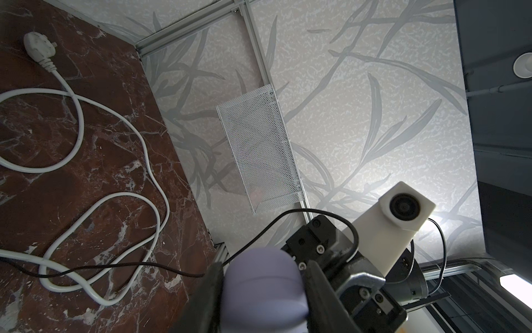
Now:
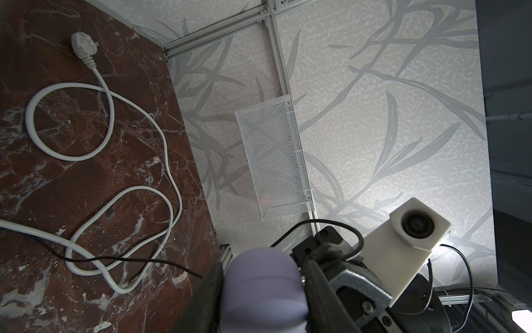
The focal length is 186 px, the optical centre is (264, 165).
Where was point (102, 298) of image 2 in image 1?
[86, 312]
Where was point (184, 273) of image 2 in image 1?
[178, 276]
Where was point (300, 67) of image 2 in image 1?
[280, 55]
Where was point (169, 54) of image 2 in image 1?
[142, 52]
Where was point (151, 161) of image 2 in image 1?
[131, 166]
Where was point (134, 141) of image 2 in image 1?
[110, 146]
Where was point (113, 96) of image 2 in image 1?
[80, 100]
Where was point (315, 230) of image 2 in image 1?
[307, 219]
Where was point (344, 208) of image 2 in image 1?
[335, 195]
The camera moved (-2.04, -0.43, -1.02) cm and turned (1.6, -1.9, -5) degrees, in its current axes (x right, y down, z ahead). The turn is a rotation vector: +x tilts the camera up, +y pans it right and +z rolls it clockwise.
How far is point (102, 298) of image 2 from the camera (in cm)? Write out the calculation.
Match in image 1: (86, 312)
Lens distortion: small, but non-square pixels can throw off triangulation
Depth by eye ≈ 30.5 cm
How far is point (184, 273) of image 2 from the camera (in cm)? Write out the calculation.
Match in image 1: (178, 276)
Lens distortion: small, but non-square pixels can throw off triangulation
Depth by eye ≈ 49.9 cm
